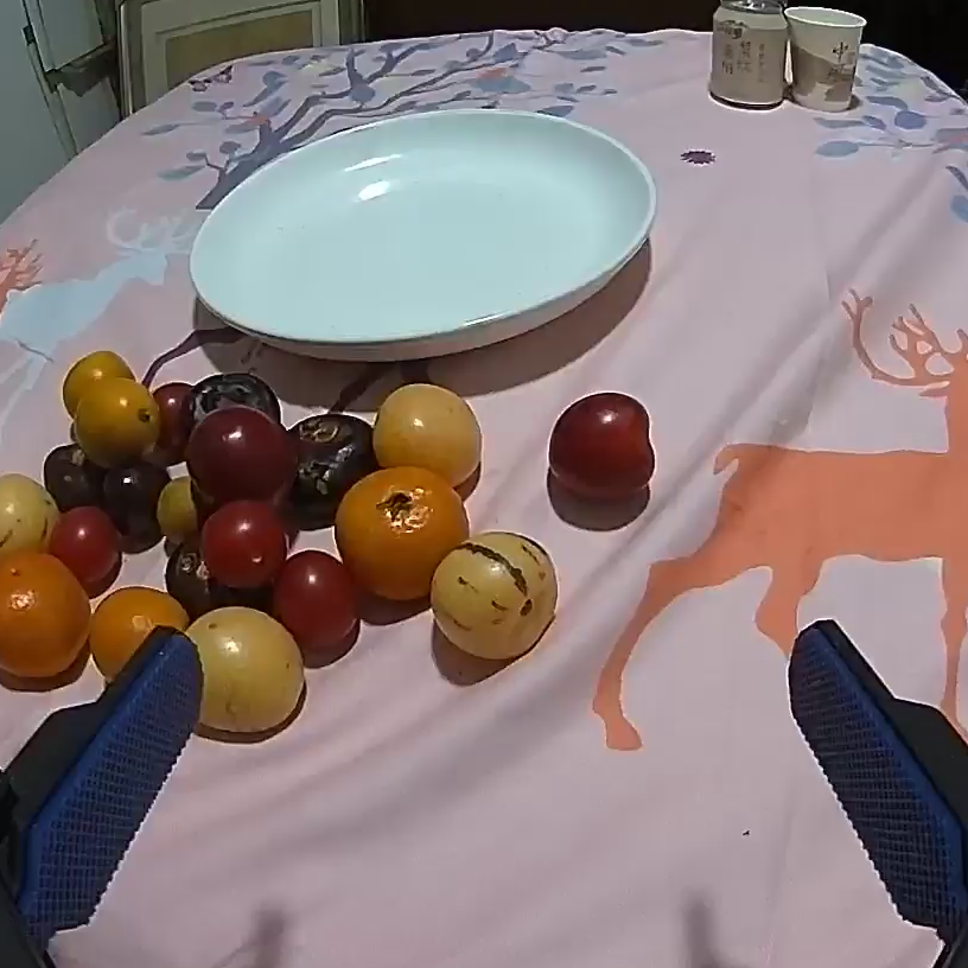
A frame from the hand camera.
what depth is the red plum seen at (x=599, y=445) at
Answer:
The camera is 25 cm from the red plum seen at (x=599, y=445).
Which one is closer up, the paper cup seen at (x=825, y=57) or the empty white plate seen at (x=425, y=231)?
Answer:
I'd say the empty white plate.
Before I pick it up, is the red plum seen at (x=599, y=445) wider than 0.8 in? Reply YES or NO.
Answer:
YES
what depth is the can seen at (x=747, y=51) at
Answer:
I'd estimate 52 cm.
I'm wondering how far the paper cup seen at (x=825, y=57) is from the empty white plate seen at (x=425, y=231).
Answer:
About 38 cm apart.
